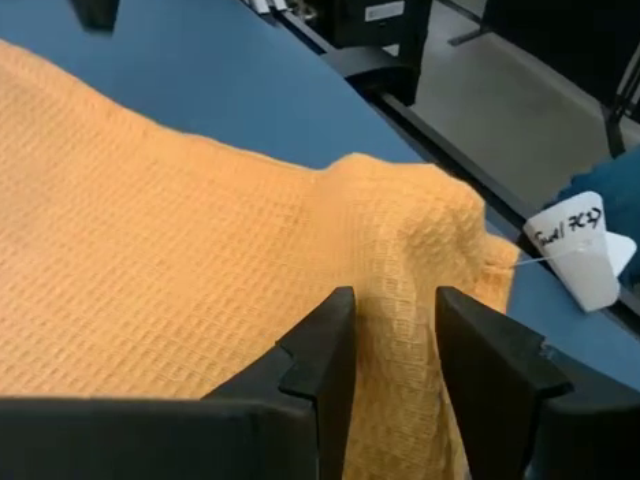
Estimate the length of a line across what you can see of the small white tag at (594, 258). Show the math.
True size ≈ 3.1 cm
Edges: (554, 204), (619, 292)
Apparent size = √((619 − 554)² + (292 − 204)²) = 109 px
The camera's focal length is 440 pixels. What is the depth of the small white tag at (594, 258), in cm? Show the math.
Distance = focal length × true size / apparent size = 440 × 3.1 / 109 = 12.5 cm
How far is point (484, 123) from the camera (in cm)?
169.3
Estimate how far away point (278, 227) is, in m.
0.141
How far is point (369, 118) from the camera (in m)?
0.186
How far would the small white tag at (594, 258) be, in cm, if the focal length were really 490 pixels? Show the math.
Distance = focal length × true size / apparent size = 490 × 3.1 / 109 = 13.9 cm
